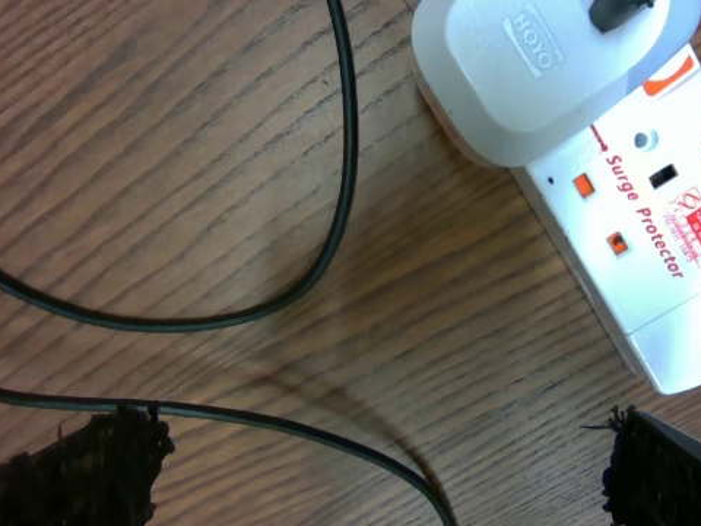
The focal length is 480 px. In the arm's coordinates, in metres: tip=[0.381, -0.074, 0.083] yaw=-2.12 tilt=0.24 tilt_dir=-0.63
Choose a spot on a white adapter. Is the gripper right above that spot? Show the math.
White adapter: at (574, 101)
Going straight down, the gripper lands at: (386, 306)
Gap right in the picture ≈ 0.043 m
Gap up in the picture ≈ 0.069 m
Picture right, in the arm's axes = (cos(yaw), sin(yaw)) = (cos(-2.12), sin(-2.12)) = (-0.522, -0.853)
Picture up, in the arm's axes = (-sin(yaw), cos(yaw)) = (0.853, -0.522)
Move = gap right × picture right + gap up × picture up = 0.043 × (-0.522, -0.853) + 0.069 × (0.853, -0.522) = (0.036, -0.073) m
Target = tip + move = (0.381, -0.074) + (0.036, -0.073) = (0.417, -0.147) m
Distance to move = √(0.036² + (-0.073)²) = 0.081 m
Lined up (within 0.02 m)? 0.081 ≥ 0.02, so no
